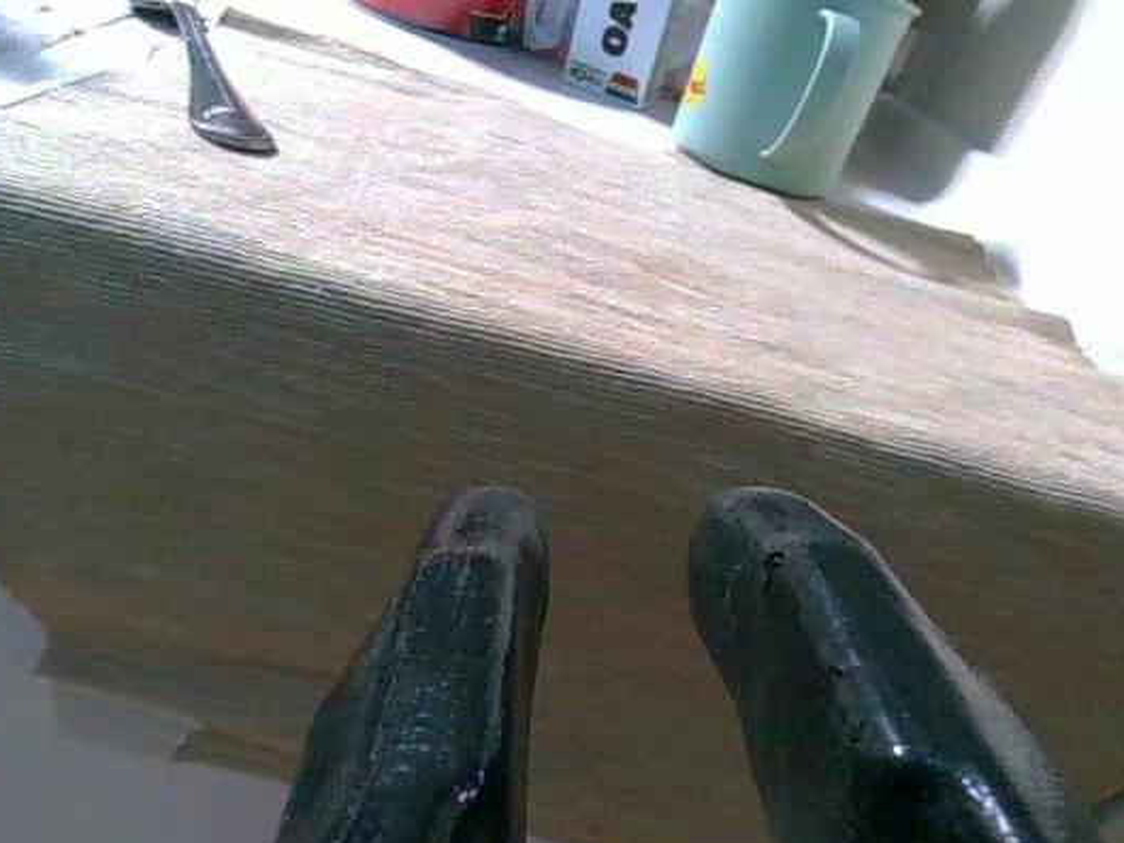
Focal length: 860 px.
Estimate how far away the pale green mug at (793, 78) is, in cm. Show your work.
Real size ~ 7.9 cm
Endpoints: (701, 45), (870, 107)
Size in pixels = sqrt((870 - 701)**2 + (107 - 45)**2) = 180 px
Depth = focal length * real size / size in pixels = 860 * 7.9 / 180 = 37.7 cm
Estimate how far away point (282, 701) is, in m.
0.267
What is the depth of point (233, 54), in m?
0.308
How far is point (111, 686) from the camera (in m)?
0.272
